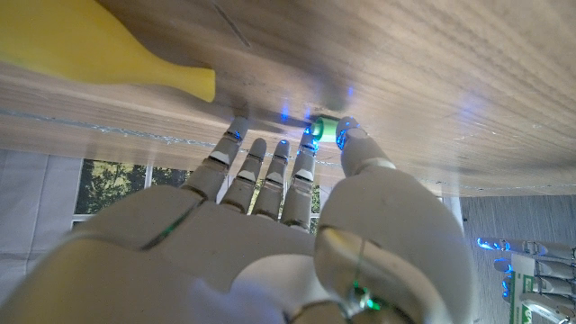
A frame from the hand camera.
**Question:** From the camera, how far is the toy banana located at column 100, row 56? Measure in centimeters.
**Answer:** About 8.1 centimeters.

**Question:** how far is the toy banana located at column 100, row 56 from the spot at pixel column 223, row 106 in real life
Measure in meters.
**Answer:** About 0.081 meters.

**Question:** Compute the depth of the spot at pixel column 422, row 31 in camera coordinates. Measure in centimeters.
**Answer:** About 8.2 centimeters.

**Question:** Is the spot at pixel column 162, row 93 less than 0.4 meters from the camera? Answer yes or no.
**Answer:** Yes.

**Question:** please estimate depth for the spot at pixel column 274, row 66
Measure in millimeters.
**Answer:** About 108 millimeters.

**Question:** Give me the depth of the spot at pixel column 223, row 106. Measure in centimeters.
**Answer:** About 15.8 centimeters.

